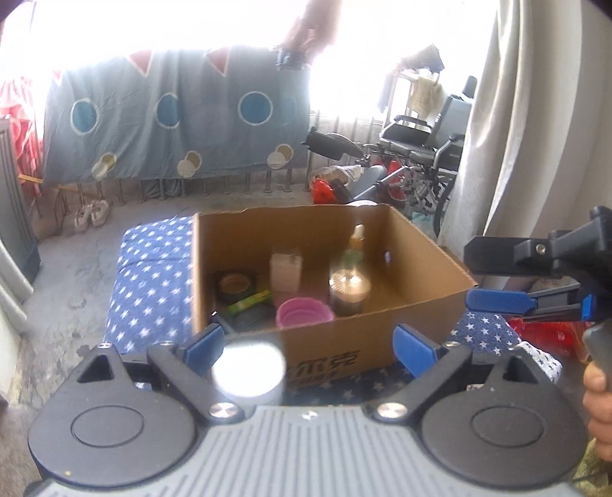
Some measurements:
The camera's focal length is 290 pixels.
- Give me the depth of the floor at (69, 291). [inches]
- Around 36.7 inches.
- Tell me the distance between the floor at (69, 291) and the cardboard box at (333, 344). [inches]
- Looks like 50.3 inches.
- What depth does the camera see the surface at (139, 130) at, in inches?
- Estimated at 54.2 inches.
- Find which of the blurred white cylinder at (249, 373) and the blue star-print cover at (149, 283) lies farther from the camera.
- It would be the blue star-print cover.
- What's the difference between how far the surface at (190, 48) is and how far the cardboard box at (333, 344) is from the camera, in inches?
- Something like 37.6 inches.
- ok so the surface at (254, 64) and the surface at (470, 320), which one is further away from the camera in this shot
- The more distant is the surface at (254, 64).
- What's the depth of the surface at (162, 361) in this frame, in inches?
- About 3.1 inches.
